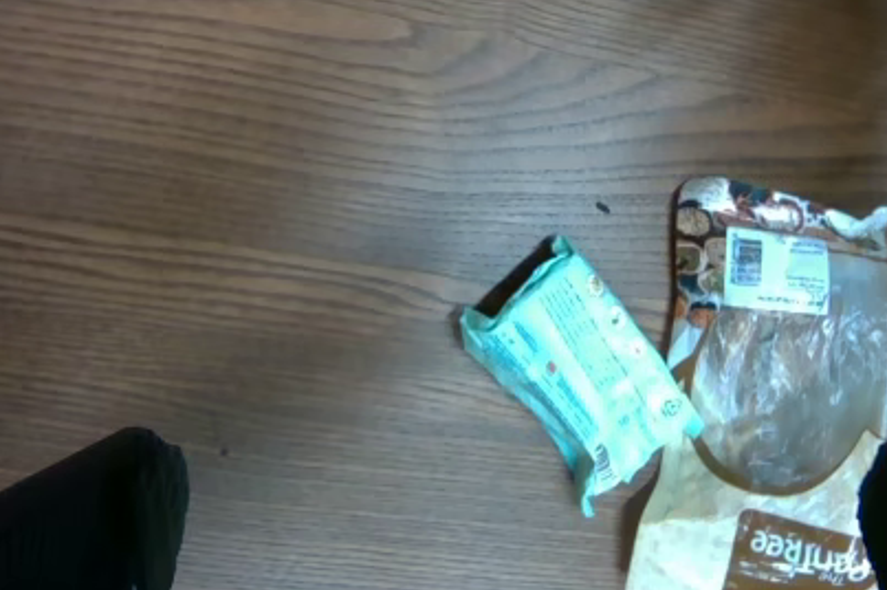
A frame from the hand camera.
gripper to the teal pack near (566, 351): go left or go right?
The teal pack near (566, 351)? right.
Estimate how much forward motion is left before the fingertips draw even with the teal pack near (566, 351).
About 0.21 metres along the axis.
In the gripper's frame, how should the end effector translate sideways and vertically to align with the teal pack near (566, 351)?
Move 0.02 metres right and 0.13 metres down.
